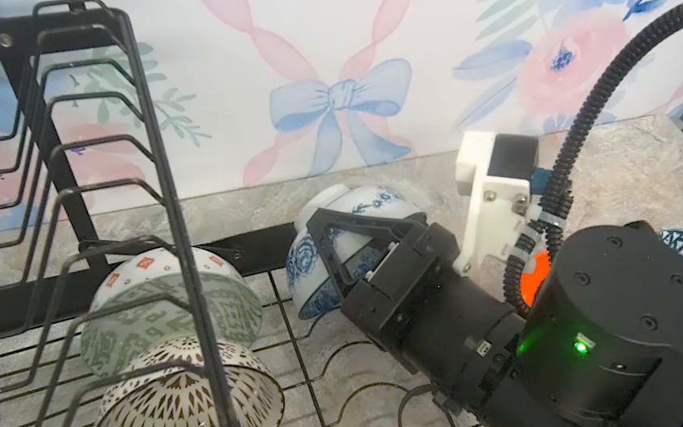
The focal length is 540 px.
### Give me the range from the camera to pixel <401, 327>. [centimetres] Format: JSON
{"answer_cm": 28.5}

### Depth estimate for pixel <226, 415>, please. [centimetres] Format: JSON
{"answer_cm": 14.9}

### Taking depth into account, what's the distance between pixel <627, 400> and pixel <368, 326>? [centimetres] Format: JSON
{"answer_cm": 12.2}

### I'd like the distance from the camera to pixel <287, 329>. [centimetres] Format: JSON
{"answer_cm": 42.3}

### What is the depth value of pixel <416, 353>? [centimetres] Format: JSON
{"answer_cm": 29.0}

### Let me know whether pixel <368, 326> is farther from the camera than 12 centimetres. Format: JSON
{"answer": true}

